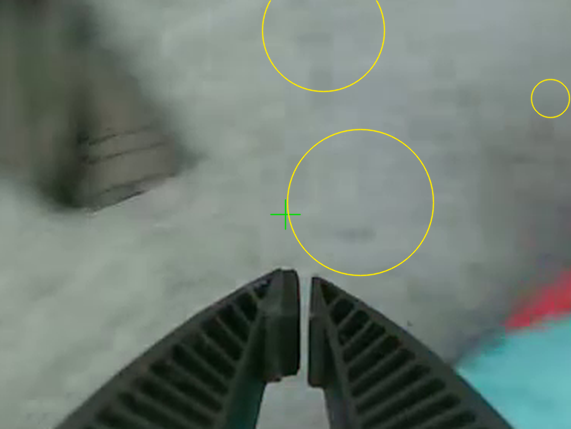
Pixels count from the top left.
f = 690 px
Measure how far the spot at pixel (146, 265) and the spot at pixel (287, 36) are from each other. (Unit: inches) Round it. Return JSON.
{"value_in": 4}
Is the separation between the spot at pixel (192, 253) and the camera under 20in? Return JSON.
{"value": true}
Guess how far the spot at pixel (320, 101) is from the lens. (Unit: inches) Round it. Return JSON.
{"value_in": 11}
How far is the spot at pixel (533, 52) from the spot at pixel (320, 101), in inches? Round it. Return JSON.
{"value_in": 4}
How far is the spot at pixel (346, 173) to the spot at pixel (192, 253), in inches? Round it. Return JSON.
{"value_in": 3}
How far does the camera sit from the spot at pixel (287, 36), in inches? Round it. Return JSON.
{"value_in": 11}
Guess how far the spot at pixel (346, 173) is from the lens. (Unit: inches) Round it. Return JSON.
{"value_in": 11}
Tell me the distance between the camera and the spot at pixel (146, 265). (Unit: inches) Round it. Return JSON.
{"value_in": 11}
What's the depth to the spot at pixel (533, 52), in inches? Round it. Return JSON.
{"value_in": 11}
